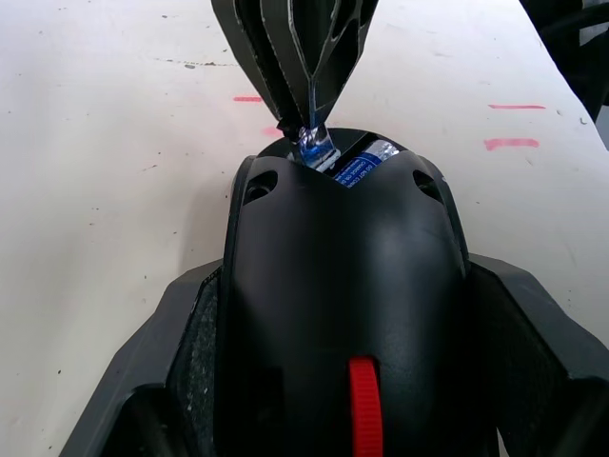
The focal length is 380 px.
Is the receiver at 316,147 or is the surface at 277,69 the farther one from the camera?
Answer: receiver at 316,147
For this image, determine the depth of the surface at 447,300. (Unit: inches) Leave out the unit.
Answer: 3.1
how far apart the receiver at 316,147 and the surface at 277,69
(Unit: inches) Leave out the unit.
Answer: 1.0
